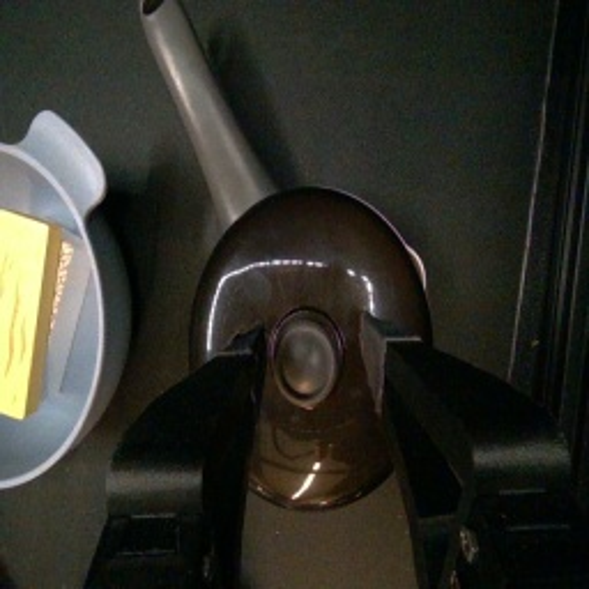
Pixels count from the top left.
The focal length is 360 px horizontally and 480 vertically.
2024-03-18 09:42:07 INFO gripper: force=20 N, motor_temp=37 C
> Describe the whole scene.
A black two-fingered gripper is positioned around the knob of a shiny dark brown lid, with a long grey handle extending behind it. To the left, a pale blue bowl, partly out of view, holds a yellow block and a flat grey item with lettering. Everything rests on a dark surface.
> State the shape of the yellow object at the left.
A rectangular block
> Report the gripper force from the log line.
20 N
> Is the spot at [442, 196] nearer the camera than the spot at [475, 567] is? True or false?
false
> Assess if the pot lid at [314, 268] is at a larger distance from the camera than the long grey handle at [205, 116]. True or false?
false
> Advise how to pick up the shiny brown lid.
Grip its central knob and lift straight up
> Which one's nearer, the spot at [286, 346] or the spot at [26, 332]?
spot at [286, 346]
